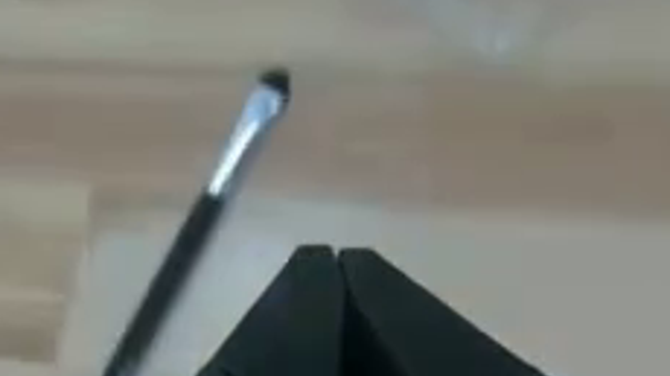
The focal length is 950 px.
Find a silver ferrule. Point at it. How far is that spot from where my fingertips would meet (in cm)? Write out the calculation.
Where the fingertips would meet: pixel (337, 276), depth ≈ 10.9 cm
Silver ferrule: pixel (263, 106), depth ≈ 23.2 cm
Forward = object depth - fingertip depth = 23.2 - 10.9 = 12.3 cm
Right of the fingertips ≈ -0.6 cm
Down from the fingertips ≈ -2.1 cm
Total distance = √(forward² + right² + down²) = √(12.3² + (-0.6)² + (-2.1)²) = 12.5 cm
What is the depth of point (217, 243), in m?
0.218
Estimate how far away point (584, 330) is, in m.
0.196
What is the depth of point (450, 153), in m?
0.218
